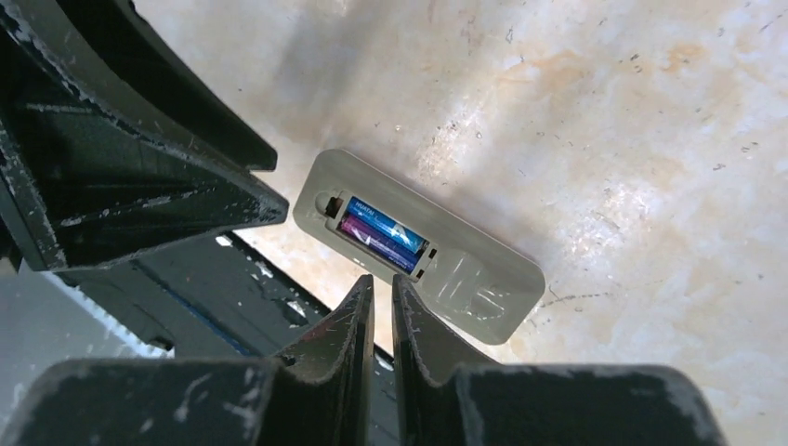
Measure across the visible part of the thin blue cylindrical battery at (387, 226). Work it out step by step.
Physical span ≈ 4.3 cm
Edge pixels: (348, 202), (421, 247)
Span in pixels = √((421 - 348)² + (247 - 202)²) = 86 px
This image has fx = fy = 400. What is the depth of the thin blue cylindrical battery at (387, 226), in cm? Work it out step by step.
Distance from the camera = focal length × physical span / span in pixels = 400 × 4.3 / 86 = 20.0 cm
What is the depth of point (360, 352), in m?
0.095
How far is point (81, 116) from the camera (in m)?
0.110
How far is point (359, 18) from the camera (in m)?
0.198
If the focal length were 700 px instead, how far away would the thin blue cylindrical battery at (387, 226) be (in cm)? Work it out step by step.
Distance from the camera = focal length × physical span / span in pixels = 700 × 4.3 / 86 = 35.0 cm
